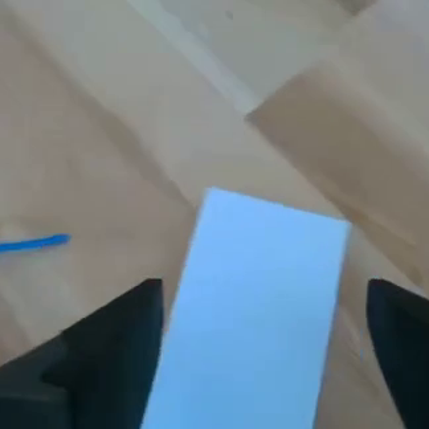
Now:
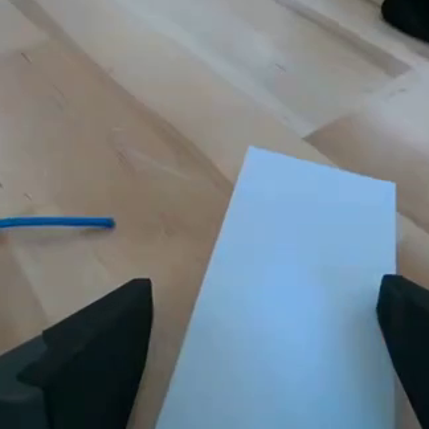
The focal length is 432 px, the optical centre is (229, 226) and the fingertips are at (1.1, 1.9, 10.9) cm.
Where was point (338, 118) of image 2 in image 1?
[285, 83]
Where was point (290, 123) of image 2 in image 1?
[233, 97]
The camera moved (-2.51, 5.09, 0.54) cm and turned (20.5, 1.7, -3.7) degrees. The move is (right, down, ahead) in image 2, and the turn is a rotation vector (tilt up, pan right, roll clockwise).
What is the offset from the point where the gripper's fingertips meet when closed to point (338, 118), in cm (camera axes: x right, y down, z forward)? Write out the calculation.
Same point in image 1: (285, 83)
Lens distortion: small
Corrected for the turn = (285, 83) rotated by (-20.5, -1.7, 3.7) degrees = (273, 246)
Parallax in y = 246 - 118 = 128 px
Pixels from centre = 246 - 226 = 20 px
Depth = (focal length × move down - pixels from centre × move ahead) / parallax = (432 × 5.09 - 20 × 0.54) / 128 = (2198.88 - 10.8) / 128 = 2188.08 / 128 = 17.1 cm
Right of the camera = (x - centre x) × depth / focal length = (338 - 229) × 17.1 / 432 = 4.3 cm
Down from the camera = (y - centre y) × depth / focal length = (118 - 226) × 17.1 / 432 = -4.3 cm
Offset = (right, down, depth) - fingertips = (4.3, -4.3, 17.1) - (1.1, 1.9, 10.9) = (3.2, -6.2, 6.2) cm
Would closing now pinch that exact spot? no
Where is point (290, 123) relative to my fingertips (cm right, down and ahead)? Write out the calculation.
Same point in image 1: (233, 97)
Lens distortion: small
Corrected for the turn = (233, 97) rotated by (-20.5, -1.7, 3.7) degrees = (223, 255)
Parallax in y = 255 - 123 = 132 px
Pixels from centre = 255 - 226 = 29 px
Depth = (focal length × move down - pixels from centre × move ahead) / parallax = (432 × 5.09 - 29 × 0.54) / 132 = (2198.88 - 15.66) / 132 = 2183.22 / 132 = 16.5 cm
Right of the camera = (x - centre x) × depth / focal length = (290 - 229) × 16.5 / 432 = 2.3 cm
Down from the camera = (y - centre y) × depth / focal length = (123 - 226) × 16.5 / 432 = -3.9 cm
Offset = (right, down, depth) - fingertips = (2.3, -3.9, 16.5) - (1.1, 1.9, 10.9) = (1.2, -5.8, 5.6) cm
Would closing now pinch that exact spot? no
